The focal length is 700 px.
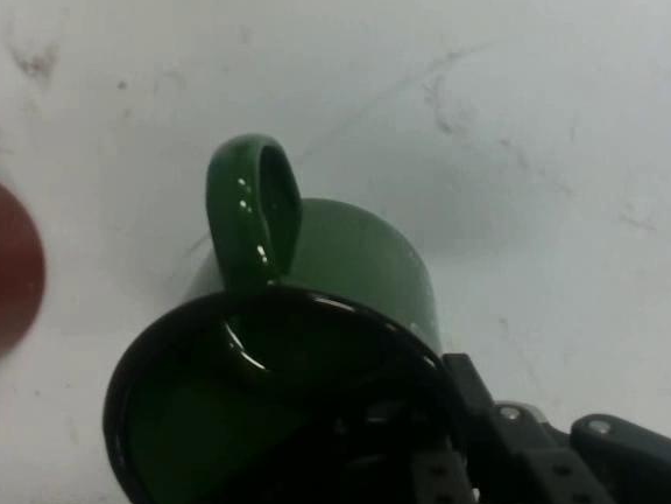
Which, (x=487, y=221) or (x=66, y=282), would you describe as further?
(x=66, y=282)

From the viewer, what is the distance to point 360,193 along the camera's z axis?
0.283 meters

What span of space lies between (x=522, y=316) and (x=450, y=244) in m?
0.039

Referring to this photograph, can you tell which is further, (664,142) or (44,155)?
(44,155)

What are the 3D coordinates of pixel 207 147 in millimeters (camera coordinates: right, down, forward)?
(-53, -43, 292)

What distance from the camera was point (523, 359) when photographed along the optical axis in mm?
277

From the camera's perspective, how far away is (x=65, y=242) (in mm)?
304

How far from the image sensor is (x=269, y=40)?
0.938 ft

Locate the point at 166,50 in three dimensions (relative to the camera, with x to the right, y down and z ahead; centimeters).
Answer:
(-7.0, -8.3, 29.3)

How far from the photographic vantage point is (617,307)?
10.64 inches

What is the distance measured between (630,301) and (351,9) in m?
0.155

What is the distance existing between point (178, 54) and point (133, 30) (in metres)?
0.022

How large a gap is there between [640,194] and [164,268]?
19.0cm

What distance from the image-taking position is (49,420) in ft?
1.016

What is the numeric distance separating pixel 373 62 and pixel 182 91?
0.262ft

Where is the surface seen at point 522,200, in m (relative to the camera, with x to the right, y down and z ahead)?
(0.072, -0.020, 0.274)

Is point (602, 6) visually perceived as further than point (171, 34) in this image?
No

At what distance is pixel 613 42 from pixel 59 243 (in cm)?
23.7

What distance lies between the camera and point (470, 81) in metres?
0.275

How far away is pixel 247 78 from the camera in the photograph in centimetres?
28.8

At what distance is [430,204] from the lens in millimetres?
279
